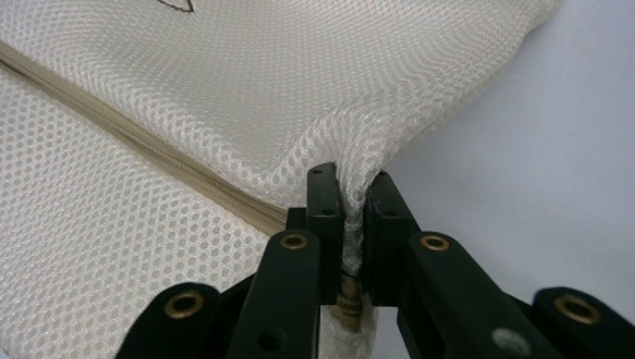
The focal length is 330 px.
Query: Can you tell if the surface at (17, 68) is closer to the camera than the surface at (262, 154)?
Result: No
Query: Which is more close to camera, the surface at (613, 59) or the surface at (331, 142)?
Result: That's the surface at (331, 142).
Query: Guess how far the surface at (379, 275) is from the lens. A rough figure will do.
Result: The depth is 78mm.
